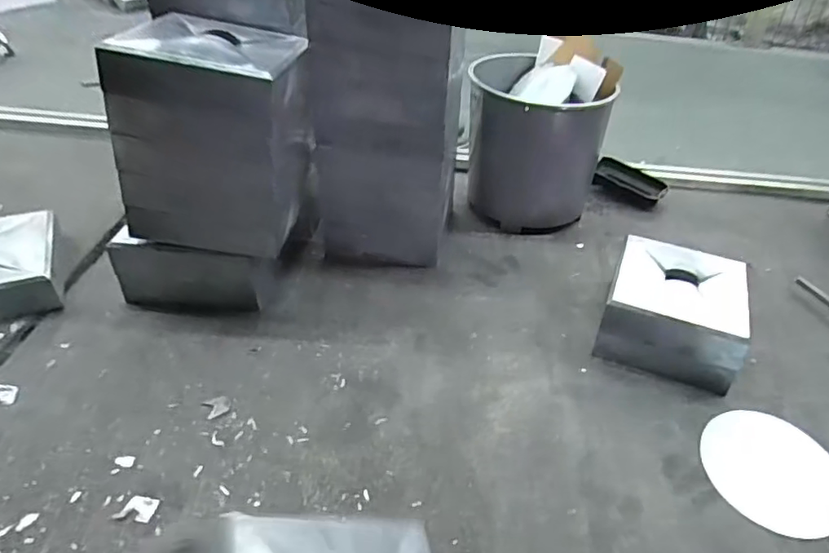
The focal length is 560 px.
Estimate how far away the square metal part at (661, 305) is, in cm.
57.0
